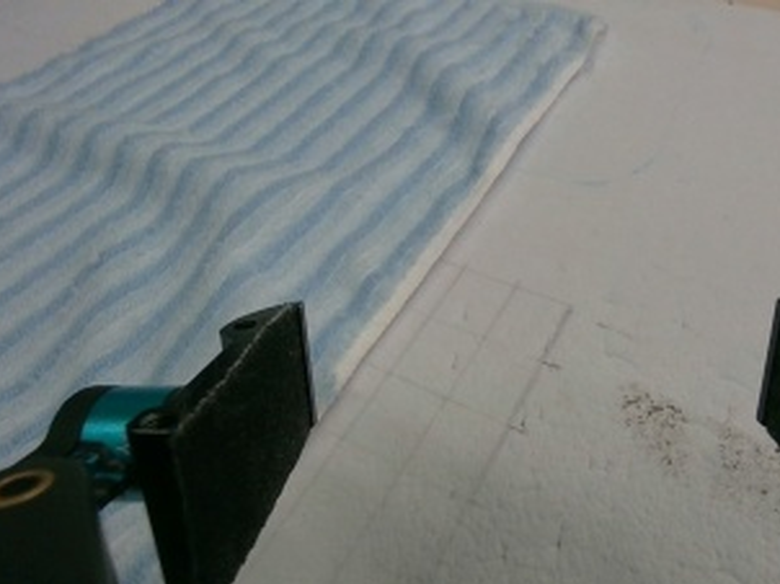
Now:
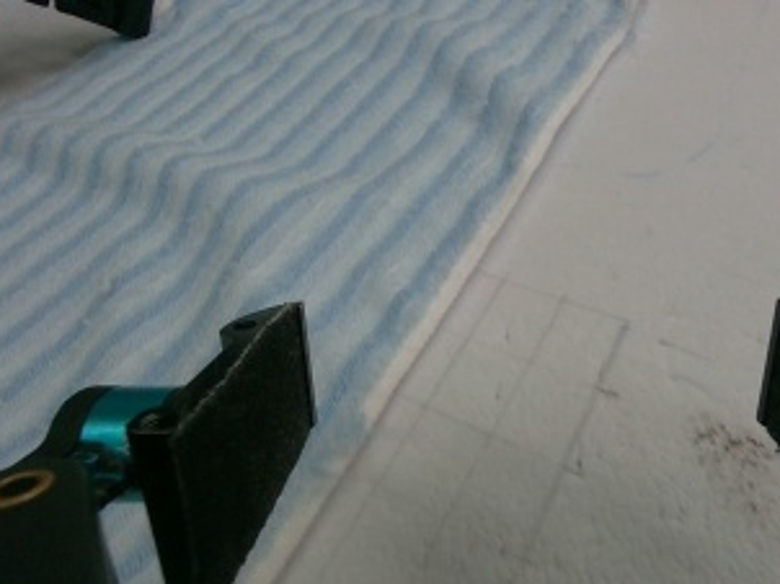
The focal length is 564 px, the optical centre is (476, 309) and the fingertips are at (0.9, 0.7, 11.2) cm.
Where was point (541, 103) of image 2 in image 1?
[507, 117]
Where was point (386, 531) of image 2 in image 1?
[348, 478]
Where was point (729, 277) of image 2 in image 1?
[661, 273]
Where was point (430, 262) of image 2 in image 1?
[399, 250]
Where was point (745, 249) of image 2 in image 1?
[676, 250]
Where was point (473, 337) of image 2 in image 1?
[435, 315]
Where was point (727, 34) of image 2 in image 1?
[673, 66]
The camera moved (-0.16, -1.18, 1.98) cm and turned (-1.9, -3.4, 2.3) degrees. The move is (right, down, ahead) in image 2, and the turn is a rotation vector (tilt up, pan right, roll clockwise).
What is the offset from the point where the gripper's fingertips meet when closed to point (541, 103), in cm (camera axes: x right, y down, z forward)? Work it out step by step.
In image 1: (507, 117)
Lens distortion: small
With the camera's turn undone = (507, 117) rotated by (1.9, 3.4, -2.3) degrees = (533, 93)
Parallax in y = 93 − 103 = -10 px
Pixels from centre = 93 − 309 = -216 px
Depth = (focal length × move down − pixels from centre × move ahead) ÷ parallax = (564 × (-1.18) − (-216) × 1.98) ÷ (-10) = (-665.52 − (-427.68)) ÷ (-10) = -237.84 ÷ (-10) = 23.8 cm
Right of the camera = (x − centre x) × depth ÷ focal length = (541 − 476) × 23.8 ÷ 564 = 2.7 cm
Down from the camera = (y − centre y) × depth ÷ focal length = (103 − 309) × 23.8 ÷ 564 = -8.7 cm
Offset = (right, down, depth) − fingertips = (2.7, -8.7, 23.8) − (0.9, 0.7, 11.2) = (1.8, -9.4, 12.6) cm
Is that point where the fingertips would close? no
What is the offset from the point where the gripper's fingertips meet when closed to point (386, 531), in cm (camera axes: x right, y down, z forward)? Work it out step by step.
In image 1: (348, 478)
Lens distortion: small
With the camera's turn undone = (348, 478) rotated by (1.9, 3.4, -2.3) degrees = (390, 460)
Parallax in y = 460 − 531 = -71 px
Pixels from centre = 460 − 309 = 151 px
Depth = (focal length × move down − pixels from centre × move ahead) ÷ parallax = (564 × (-1.18) − 151 × 1.98) ÷ (-71) = (-665.52 − 298.98) ÷ (-71) = -964.5 ÷ (-71) = 13.6 cm
Right of the camera = (x − centre x) × depth ÷ focal length = (386 − 476) × 13.6 ÷ 564 = -2.2 cm
Down from the camera = (y − centre y) × depth ÷ focal length = (531 − 309) × 13.6 ÷ 564 = 5.4 cm
Offset = (right, down, depth) − fingertips = (-2.2, 5.4, 13.6) − (0.9, 0.7, 11.2) = (-3.1, 4.7, 2.4) cm
Is that point where the fingertips would close? no
